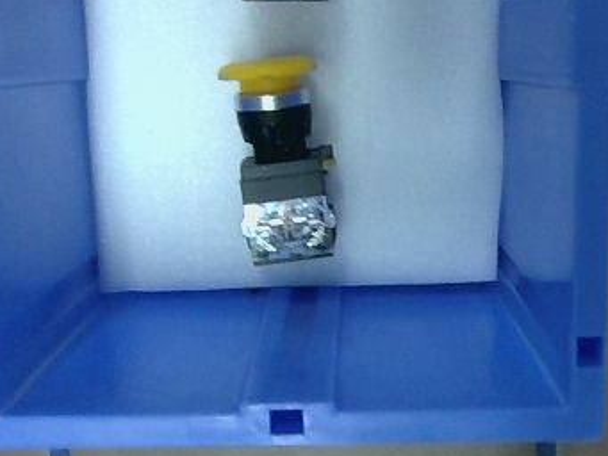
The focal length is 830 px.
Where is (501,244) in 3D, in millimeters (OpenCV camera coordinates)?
(90, 8, 368)

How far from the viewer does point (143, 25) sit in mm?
351

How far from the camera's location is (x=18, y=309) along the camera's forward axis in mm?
315

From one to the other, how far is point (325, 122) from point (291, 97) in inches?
0.92

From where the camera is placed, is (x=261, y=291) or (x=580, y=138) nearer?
(x=580, y=138)

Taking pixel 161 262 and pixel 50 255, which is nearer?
pixel 50 255

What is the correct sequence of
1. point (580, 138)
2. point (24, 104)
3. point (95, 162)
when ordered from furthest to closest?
point (95, 162)
point (24, 104)
point (580, 138)

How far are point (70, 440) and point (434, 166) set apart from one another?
18.3 cm

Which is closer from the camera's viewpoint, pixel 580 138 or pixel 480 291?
pixel 580 138

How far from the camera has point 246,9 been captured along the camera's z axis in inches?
13.68

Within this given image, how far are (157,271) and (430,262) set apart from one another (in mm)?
122

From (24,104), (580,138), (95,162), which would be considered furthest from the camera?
(95,162)

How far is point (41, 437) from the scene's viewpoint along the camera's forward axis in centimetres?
29.9

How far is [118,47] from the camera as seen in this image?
0.354 m

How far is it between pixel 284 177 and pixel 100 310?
10.2cm

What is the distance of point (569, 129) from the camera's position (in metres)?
0.274

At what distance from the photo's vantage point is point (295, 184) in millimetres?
347

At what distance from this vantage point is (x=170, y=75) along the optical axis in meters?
0.355

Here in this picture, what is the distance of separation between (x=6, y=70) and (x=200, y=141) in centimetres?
8.4

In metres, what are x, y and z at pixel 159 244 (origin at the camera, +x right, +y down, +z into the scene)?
(-0.063, 0.007, 0.371)

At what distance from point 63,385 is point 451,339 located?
151 millimetres

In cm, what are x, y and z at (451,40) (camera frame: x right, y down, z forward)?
(6.3, -8.1, 34.9)

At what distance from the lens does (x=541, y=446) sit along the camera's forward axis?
414mm
